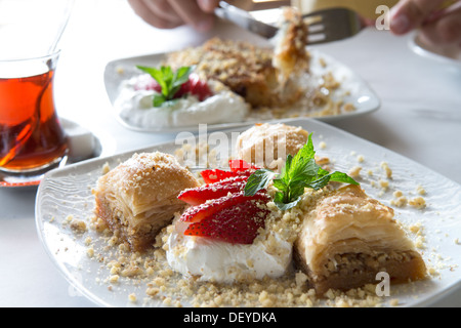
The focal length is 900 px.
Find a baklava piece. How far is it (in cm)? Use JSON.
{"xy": [354, 243], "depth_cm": 41.4}
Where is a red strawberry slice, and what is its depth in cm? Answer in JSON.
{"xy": [217, 206], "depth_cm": 42.9}
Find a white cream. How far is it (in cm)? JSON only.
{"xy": [178, 109], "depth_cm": 60.5}
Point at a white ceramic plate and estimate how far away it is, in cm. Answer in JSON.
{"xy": [336, 68], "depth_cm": 70.5}
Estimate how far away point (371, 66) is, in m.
0.772
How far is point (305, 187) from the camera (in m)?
0.439
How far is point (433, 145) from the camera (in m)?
0.603
